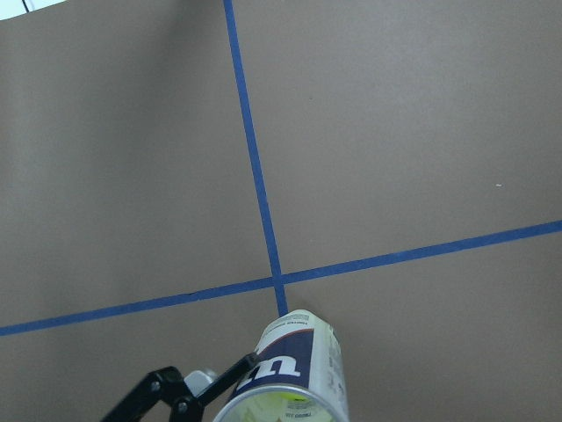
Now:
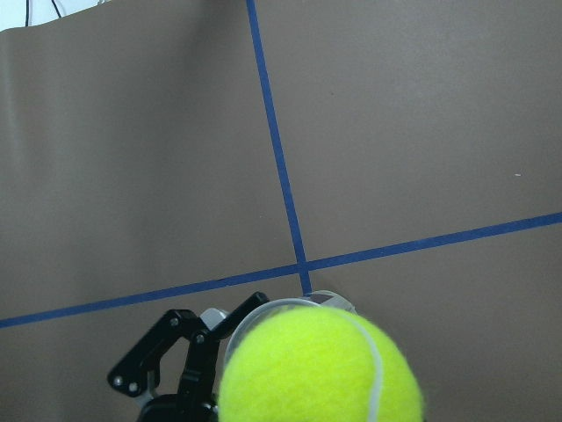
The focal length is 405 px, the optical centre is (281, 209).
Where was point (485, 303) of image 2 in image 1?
[465, 318]
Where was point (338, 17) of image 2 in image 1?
[317, 18]
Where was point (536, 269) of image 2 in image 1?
[517, 283]
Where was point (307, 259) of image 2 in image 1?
[283, 272]
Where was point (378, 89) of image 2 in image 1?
[357, 94]
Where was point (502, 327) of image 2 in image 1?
[482, 343]
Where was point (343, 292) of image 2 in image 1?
[320, 308]
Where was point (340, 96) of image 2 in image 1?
[318, 101]
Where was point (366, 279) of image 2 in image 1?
[344, 292]
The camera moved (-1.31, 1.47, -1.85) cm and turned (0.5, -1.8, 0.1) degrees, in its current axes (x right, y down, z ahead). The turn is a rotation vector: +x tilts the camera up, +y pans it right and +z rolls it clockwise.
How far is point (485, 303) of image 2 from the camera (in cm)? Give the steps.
In image 1: (465, 318)
Lens distortion: small
Without the rotation = (465, 318) rotated by (-0.5, 1.8, -0.1) degrees = (481, 323)
Shift in y = 323 - 303 = 20 px
Pixels from centre = 323 - 209 = 114 px
Depth = (focal length · move down - pixels from centre · move ahead) / shift = (405 · 1.47 - 114 · (-1.85)) / 20 = (595.35 - (-210.9)) / 20 = 806.25 / 20 = 40.3 cm
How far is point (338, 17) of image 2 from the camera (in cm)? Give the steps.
In image 1: (317, 18)
Lens distortion: small
Without the rotation = (317, 18) rotated by (-0.5, 1.8, -0.1) degrees = (329, 22)
Shift in x = 329 - 338 = -9 px, too small to triangulate
Depth ≈ 47.7 cm
